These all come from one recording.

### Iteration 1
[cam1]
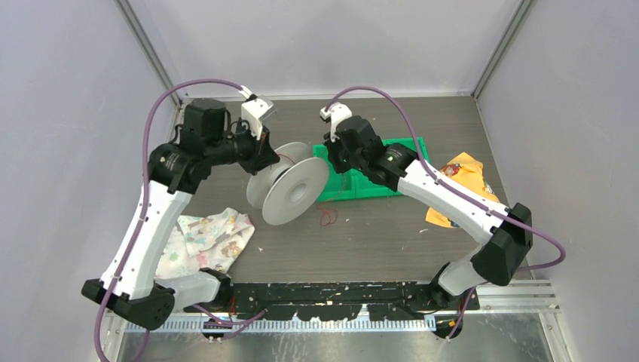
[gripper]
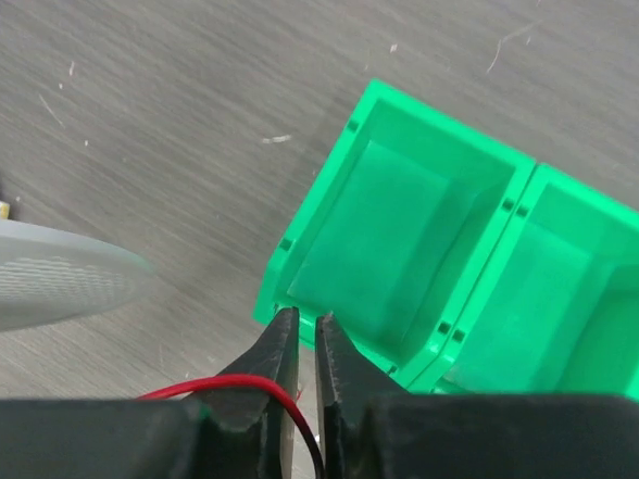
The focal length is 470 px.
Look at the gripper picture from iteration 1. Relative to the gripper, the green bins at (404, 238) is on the right.

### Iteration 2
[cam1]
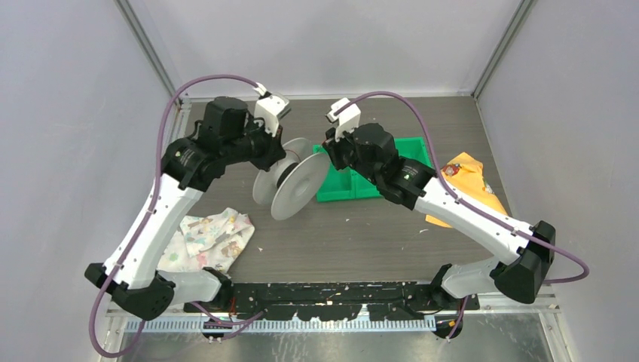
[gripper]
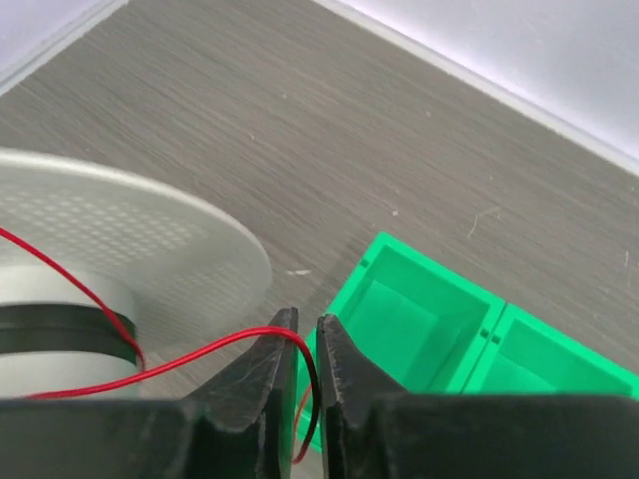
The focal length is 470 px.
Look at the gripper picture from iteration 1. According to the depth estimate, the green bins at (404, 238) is 37.2 centimeters from the camera.
